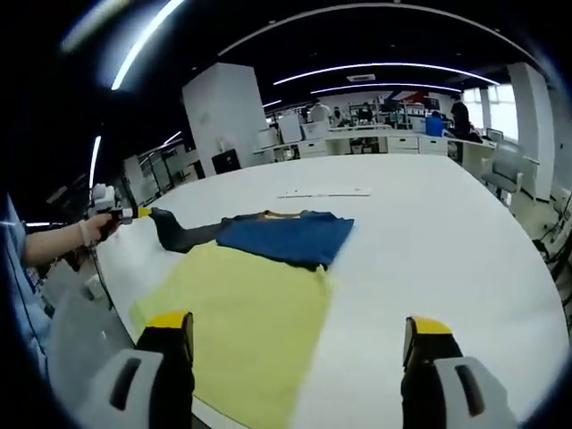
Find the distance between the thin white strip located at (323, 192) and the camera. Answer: 0.57 m.
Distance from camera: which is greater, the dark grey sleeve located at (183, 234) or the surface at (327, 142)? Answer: The surface at (327, 142).
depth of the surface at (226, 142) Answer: 2.66 m.
